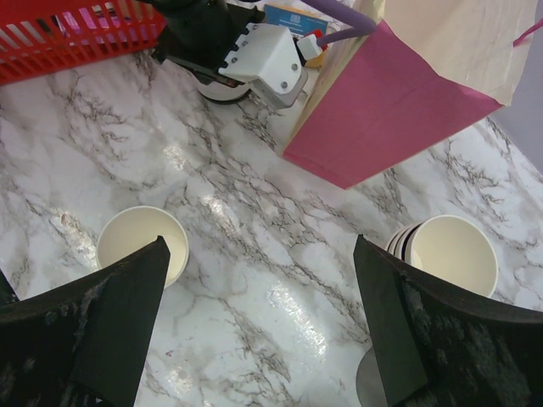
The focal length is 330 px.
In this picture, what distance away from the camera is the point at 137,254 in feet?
0.411

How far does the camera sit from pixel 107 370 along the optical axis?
96 mm

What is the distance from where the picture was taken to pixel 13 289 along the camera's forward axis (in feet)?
1.332

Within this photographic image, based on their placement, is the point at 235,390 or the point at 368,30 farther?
the point at 235,390

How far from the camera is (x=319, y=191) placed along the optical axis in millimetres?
477

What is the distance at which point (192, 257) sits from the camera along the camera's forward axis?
0.438 meters

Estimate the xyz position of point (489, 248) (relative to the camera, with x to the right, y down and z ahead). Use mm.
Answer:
(205, 41, 314)

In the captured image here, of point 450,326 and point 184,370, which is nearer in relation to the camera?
point 450,326

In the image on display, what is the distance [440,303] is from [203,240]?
1.285 feet

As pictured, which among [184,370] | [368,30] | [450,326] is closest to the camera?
[450,326]

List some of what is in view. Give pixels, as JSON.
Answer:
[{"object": "coffee cup", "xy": [142, 242]}]

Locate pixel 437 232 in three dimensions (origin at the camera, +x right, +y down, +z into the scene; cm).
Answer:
(15.8, 2.7, 32.0)

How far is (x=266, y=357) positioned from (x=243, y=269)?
0.376ft

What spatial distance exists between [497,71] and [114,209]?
0.436 meters

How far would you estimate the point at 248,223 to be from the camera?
45.6 cm

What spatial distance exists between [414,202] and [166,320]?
0.380m

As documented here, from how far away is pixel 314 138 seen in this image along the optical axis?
0.379 meters

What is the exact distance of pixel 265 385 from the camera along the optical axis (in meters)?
0.413
